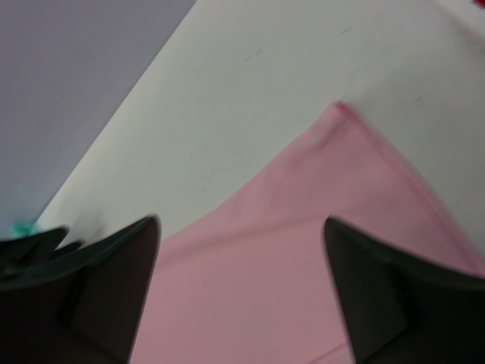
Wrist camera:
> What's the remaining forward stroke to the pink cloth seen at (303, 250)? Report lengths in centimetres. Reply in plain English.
Estimated 5 cm.
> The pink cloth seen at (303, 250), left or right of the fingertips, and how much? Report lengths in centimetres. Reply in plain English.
Around 6 cm right.
